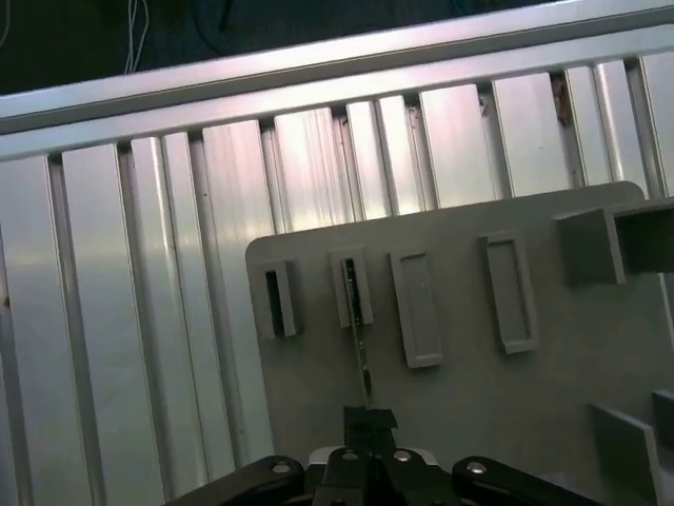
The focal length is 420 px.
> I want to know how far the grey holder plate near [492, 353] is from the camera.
Its depth is about 8.3 inches.
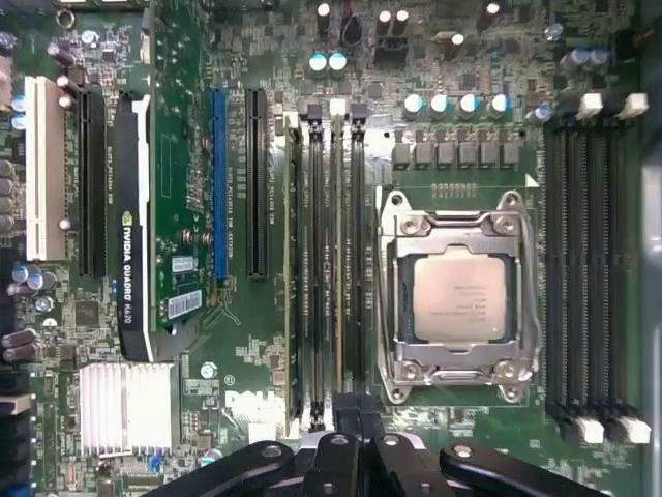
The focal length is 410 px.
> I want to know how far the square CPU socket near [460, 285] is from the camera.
Its depth is about 7.6 inches.
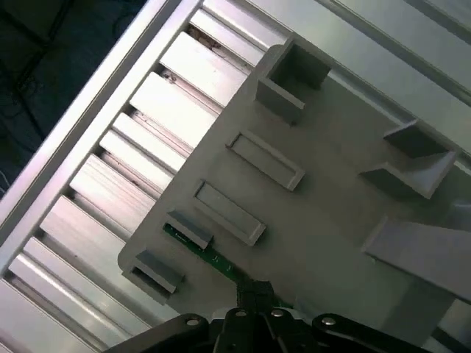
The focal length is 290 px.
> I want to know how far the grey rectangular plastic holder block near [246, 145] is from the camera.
Its depth is about 8.1 inches.
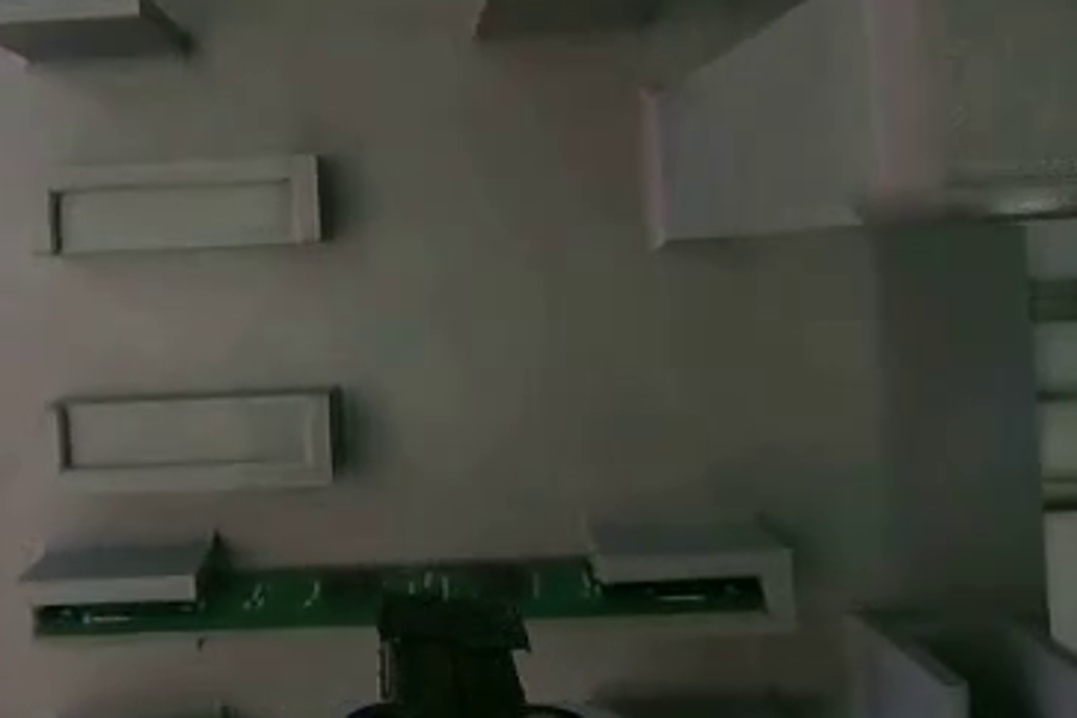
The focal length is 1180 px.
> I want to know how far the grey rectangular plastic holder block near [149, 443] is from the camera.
Its depth is about 9.2 inches.
